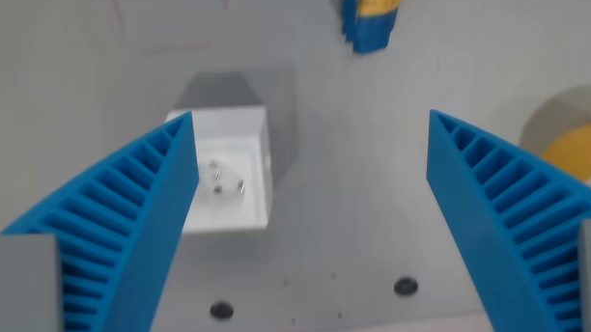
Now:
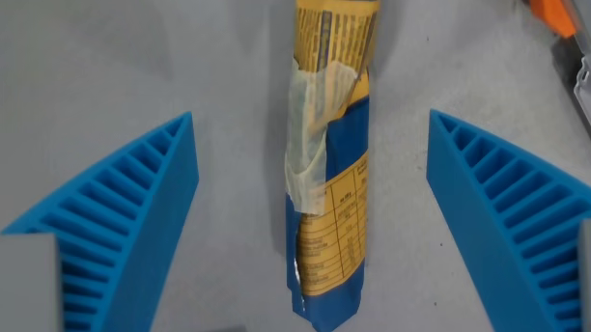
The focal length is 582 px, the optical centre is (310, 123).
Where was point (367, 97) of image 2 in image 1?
out of view
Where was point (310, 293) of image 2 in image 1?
[362, 12]
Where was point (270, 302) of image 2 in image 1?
[317, 49]
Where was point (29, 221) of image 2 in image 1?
on the gripper
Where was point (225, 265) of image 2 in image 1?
[289, 11]
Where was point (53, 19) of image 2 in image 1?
out of view
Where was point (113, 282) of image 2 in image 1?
on the gripper
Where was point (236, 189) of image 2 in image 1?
out of view
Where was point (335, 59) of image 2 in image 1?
out of view
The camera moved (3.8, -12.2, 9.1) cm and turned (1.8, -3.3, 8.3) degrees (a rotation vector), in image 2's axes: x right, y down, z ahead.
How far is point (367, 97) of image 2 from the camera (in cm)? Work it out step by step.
Same point in image 1: out of view, so can't triangulate
Estimated depth: about 22.8 cm
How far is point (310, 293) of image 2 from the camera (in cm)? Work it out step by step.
Same point in image 1: (362, 12)
Lens distortion: small
Corrected for the turn = (362, 12) rotated by (-1.8, 3.3, -8.3) degrees = (380, 21)
Disparity in y = 21 - 293 = -272 px
Pixels from centre = 21 - 123 = -102 px
Depth = (focal length * move down - pixels from centre * move ahead) / disparity = (582 * (-12.2) - (-102) * 9.1) / (-272) = (-7100.4 - (-928.2)) / (-272) = -6172.2 / (-272) = 22.7 cm
